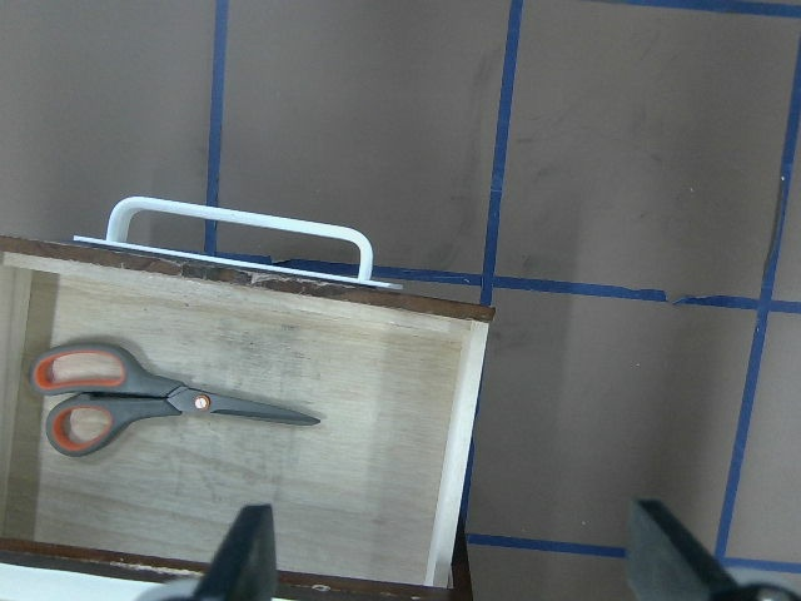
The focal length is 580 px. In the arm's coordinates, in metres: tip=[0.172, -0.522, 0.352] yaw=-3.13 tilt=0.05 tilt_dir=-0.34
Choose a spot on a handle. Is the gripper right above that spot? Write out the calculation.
Handle: pixel (118, 413)
Going straight down, the gripper lands at: (438, 361)
Offset right in the picture ≈ -0.214 m
Offset up in the picture ≈ -0.030 m
Picture right, in the arm's axes = (cos(yaw), sin(yaw)) = (cos(-3.13), sin(-3.13)) = (-1.000, -0.012)
Picture up, in the arm's axes = (-sin(yaw), cos(yaw)) = (0.012, -1.000)
Move = offset right × picture right + offset up × picture up = -0.214 × (-1.000, -0.012) + (-0.030) × (0.012, -1.000) = (0.214, 0.033) m
Target = tip + move = (0.172, -0.522) + (0.214, 0.033) = (0.386, -0.489) m
Length of the move = √(0.214² + 0.033²) = 0.217 m
Lined up (within 0.02 m)? 0.217 ≥ 0.02, so no
